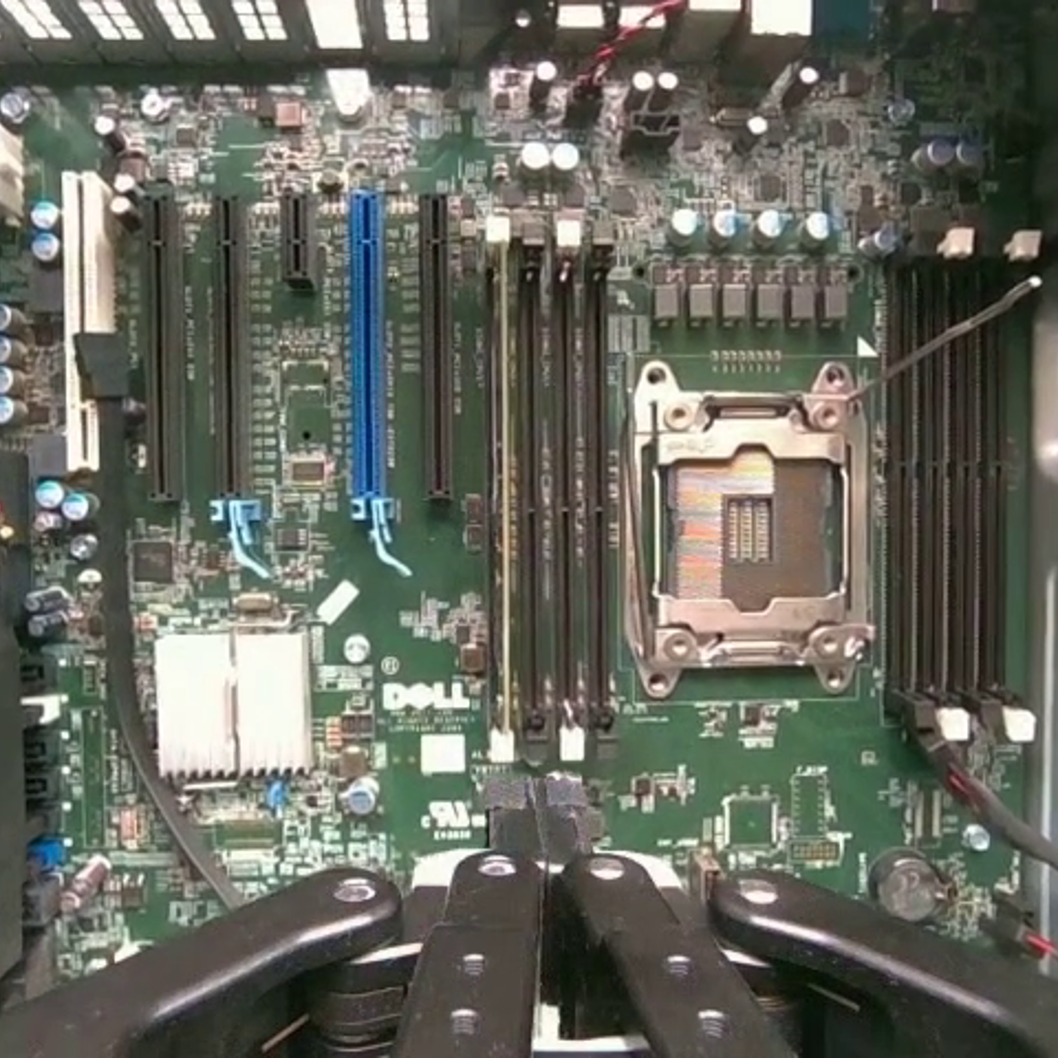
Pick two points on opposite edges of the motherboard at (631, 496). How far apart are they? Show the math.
True size: about 30.4 cm
Edges: (35, 521), (1022, 480)
Apparent size = sqrt((1022 - 35)^2 + (521 - 480)^2) = 988 px
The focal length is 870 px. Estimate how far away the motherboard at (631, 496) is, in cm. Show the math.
Depth = focal length * true size / apparent size = 870 * 30.4 / 988 = 26.8 cm
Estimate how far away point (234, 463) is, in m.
0.257
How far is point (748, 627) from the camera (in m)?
0.266
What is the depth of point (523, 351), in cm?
26.6
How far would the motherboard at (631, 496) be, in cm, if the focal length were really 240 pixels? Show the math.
Depth = focal length * true size / apparent size = 240 * 30.4 / 988 = 7.4 cm
